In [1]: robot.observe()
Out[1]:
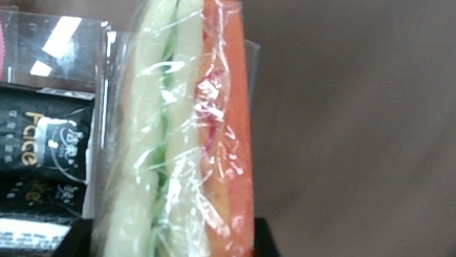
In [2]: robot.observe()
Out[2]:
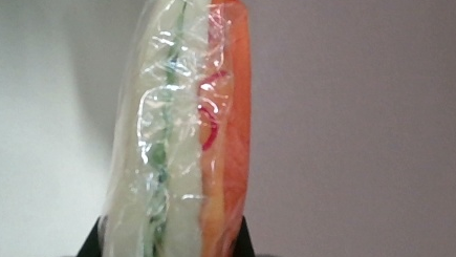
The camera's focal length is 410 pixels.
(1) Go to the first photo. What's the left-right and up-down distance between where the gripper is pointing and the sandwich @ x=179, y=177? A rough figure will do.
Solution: 0 cm to the right, then 3 cm up
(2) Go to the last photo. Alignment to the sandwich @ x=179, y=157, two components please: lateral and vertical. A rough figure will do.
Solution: 0 cm to the right, then 4 cm up
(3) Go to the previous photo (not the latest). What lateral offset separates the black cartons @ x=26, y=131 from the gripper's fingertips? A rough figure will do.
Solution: 9 cm to the left
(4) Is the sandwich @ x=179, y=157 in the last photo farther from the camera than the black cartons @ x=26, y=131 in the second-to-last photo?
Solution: no
